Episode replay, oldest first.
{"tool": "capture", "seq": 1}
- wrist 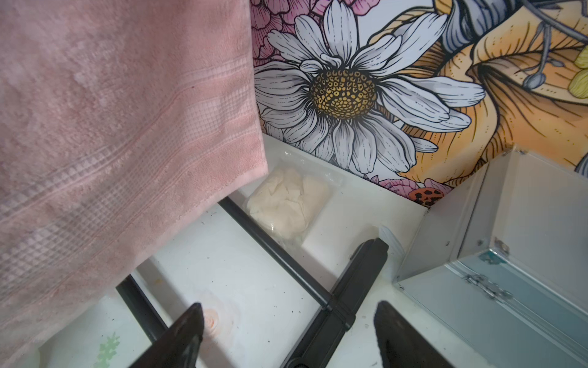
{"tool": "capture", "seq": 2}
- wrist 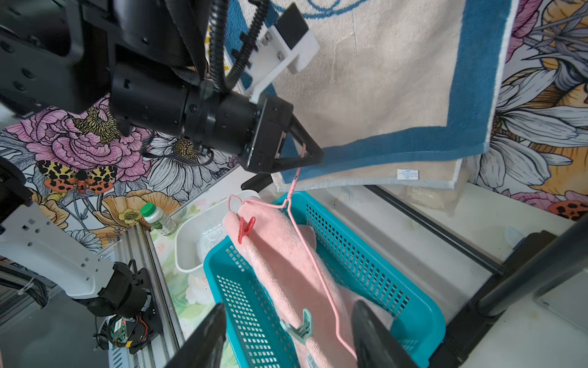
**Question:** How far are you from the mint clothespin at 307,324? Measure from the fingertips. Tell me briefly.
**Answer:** It measures 21.4 cm.

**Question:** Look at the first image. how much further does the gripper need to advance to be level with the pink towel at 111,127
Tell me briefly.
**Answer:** I'd say 6.8 cm.

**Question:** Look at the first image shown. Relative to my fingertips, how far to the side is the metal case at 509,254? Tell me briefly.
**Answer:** Looks like 18.6 cm to the right.

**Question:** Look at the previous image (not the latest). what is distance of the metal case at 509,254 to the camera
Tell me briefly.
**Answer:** The metal case at 509,254 sits about 17.5 cm away.

